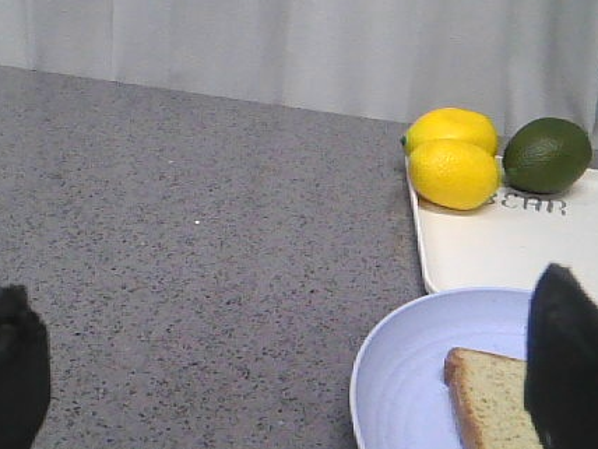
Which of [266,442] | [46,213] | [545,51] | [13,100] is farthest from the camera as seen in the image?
[545,51]

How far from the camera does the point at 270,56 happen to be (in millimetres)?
723

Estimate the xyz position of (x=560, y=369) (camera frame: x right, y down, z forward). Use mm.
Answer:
(35, 20, 94)

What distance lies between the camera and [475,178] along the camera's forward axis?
0.540 metres

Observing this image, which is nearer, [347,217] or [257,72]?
[347,217]

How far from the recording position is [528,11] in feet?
2.259

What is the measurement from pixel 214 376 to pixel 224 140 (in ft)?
1.037

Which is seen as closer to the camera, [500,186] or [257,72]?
[500,186]

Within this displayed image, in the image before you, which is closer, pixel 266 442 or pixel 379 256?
pixel 266 442

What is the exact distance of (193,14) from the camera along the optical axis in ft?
2.298

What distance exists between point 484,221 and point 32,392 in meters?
0.499

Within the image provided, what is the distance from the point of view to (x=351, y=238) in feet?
1.679

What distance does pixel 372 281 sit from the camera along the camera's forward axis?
46.4 centimetres

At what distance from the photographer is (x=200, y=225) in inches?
19.74

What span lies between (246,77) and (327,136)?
12.3 centimetres

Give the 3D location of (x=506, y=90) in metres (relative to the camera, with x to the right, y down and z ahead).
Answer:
(0.224, -0.145, 0.733)

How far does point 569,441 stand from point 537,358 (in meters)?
0.013

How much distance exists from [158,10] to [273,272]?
37.0 cm

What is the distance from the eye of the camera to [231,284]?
442mm

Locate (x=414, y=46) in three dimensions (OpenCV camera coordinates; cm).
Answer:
(12.1, -18.6, 71.1)

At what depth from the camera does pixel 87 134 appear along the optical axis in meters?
0.614

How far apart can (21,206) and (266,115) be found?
0.290 metres

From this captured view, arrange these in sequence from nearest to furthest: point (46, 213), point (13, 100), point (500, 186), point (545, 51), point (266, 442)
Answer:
point (266, 442) < point (46, 213) < point (500, 186) < point (13, 100) < point (545, 51)
